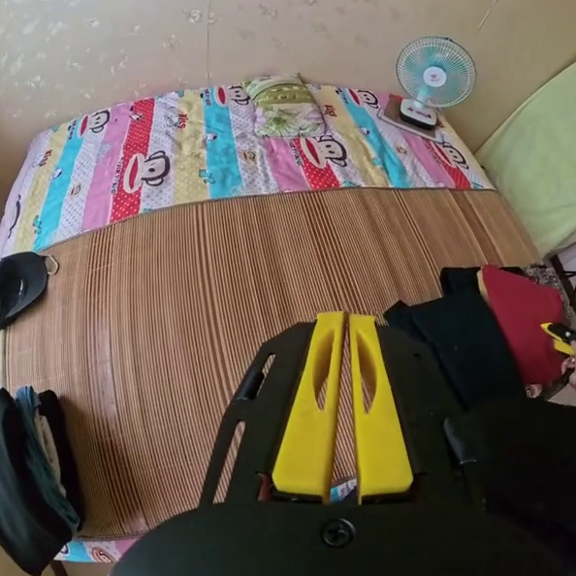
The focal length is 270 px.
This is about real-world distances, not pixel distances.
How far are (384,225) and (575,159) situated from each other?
1.733 meters

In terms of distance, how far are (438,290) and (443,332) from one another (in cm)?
20.5

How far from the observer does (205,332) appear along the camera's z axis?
646 mm

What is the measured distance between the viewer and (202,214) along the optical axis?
794mm

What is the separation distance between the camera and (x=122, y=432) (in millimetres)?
525

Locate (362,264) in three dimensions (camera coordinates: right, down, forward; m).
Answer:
(0.210, -0.071, 0.765)

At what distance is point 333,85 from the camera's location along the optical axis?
1.231m

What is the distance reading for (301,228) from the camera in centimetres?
80.3

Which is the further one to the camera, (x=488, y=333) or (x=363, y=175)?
(x=363, y=175)

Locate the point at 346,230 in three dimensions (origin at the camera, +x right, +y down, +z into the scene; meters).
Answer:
(0.174, -0.178, 0.816)

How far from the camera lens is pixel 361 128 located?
3.603 feet

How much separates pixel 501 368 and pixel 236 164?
102.1cm

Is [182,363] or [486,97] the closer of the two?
[182,363]

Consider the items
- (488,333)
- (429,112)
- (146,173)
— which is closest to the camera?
(488,333)

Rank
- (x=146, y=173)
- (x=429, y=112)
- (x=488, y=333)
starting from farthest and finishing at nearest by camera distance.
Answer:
(x=429, y=112) → (x=146, y=173) → (x=488, y=333)

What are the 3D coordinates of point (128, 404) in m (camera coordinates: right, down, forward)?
(-0.385, 0.252, 0.557)

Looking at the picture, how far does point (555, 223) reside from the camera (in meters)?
1.311

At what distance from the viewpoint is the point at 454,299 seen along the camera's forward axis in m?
0.659

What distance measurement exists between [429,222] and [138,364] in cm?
98.8

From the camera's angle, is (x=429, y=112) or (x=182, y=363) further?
(x=429, y=112)

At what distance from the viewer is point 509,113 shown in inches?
55.29

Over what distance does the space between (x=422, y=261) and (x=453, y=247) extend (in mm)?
165

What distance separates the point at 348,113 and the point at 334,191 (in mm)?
567
